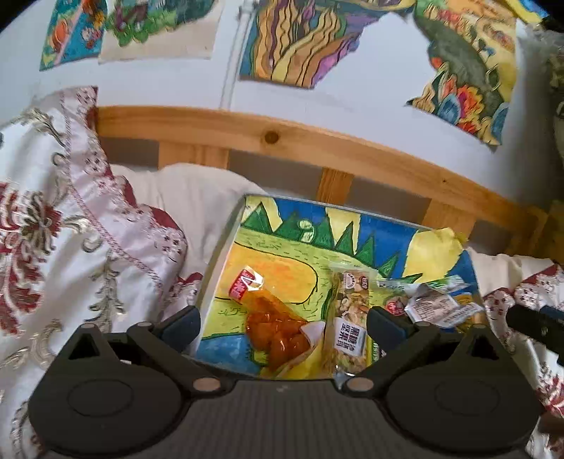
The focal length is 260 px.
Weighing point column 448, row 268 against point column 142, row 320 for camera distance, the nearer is point column 142, row 320.
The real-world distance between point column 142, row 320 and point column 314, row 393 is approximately 20.7 centimetres.
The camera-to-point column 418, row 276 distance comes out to 33.7 centimetres.
